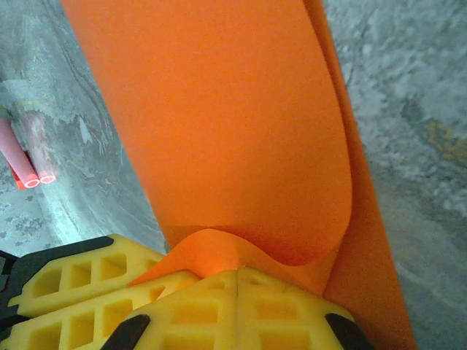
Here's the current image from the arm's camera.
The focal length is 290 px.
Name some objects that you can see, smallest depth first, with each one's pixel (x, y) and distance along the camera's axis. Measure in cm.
1. pink plastic tube: [32, 123], 34.8 cm
2. pink plastic tube: [9, 146], 47.3 cm

